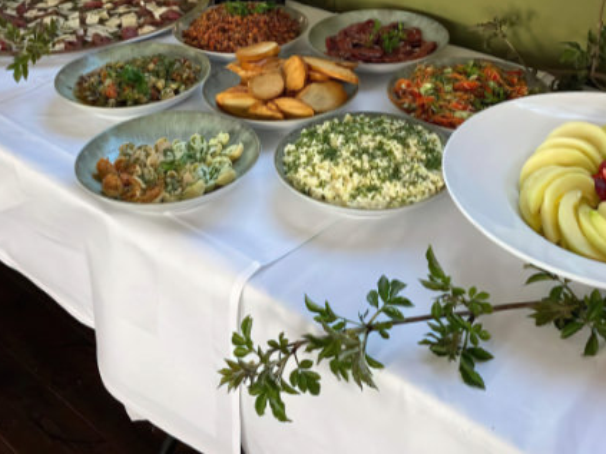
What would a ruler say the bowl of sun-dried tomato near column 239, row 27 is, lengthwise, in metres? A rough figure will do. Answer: I'd put the bowl of sun-dried tomato near column 239, row 27 at 0.25 metres.
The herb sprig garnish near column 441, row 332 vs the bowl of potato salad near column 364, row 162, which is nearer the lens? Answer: The closer one is the herb sprig garnish.
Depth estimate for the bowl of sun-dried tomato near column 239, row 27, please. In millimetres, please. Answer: Close to 2111 millimetres.
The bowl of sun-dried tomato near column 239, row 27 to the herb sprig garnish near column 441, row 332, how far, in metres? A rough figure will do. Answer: Approximately 0.90 metres.
